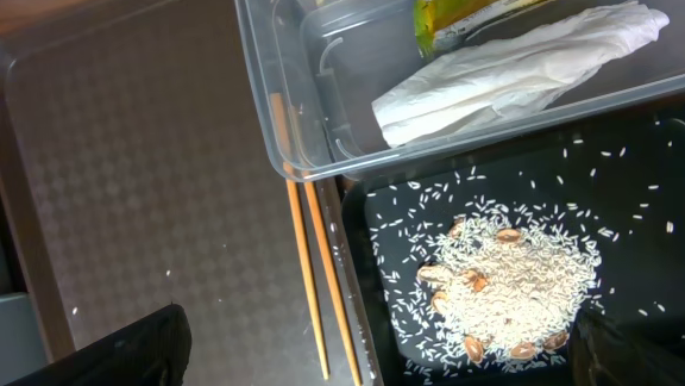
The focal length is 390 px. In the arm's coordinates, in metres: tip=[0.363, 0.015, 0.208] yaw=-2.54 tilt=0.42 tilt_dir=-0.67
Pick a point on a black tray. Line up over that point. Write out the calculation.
Black tray: at (657, 268)
Spot straight below the gripper: (411, 236)
Error right in the image ≈ 0.182 m
Error up in the image ≈ -0.019 m
Image right, in the arm's axes = (cos(yaw), sin(yaw)) = (cos(-2.54), sin(-2.54)) = (-0.824, -0.566)
Image up, in the arm's axes = (-sin(yaw), cos(yaw)) = (0.566, -0.824)
Move = error right × image right + error up × image up = 0.182 × (-0.824, -0.566) + (-0.019) × (0.566, -0.824) = (-0.161, -0.087) m
Target = tip + move = (0.363, 0.015) + (-0.161, -0.087) = (0.202, -0.072) m
Distance to move = √((-0.161)² + (-0.087)²) = 0.183 m
Lined up before moving (within 0.02 m)? 0.183 ≥ 0.02, so no
